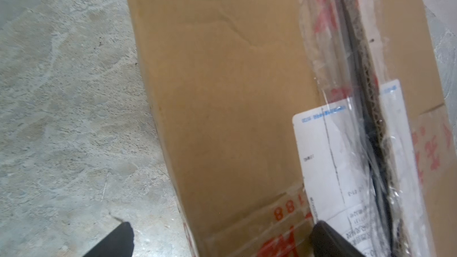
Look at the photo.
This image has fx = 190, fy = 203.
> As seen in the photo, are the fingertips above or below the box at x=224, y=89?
below
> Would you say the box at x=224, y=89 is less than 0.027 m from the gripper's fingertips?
nope
